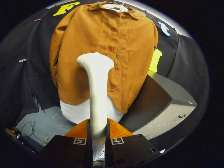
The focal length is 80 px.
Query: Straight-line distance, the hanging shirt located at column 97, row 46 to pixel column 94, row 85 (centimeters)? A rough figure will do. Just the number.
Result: 19
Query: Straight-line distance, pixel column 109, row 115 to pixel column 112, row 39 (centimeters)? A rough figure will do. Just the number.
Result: 37
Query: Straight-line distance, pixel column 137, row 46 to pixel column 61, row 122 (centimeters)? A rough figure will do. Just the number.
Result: 137
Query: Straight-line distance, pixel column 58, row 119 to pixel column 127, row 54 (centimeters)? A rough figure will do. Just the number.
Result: 134
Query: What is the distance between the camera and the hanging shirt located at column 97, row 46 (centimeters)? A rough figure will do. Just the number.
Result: 24
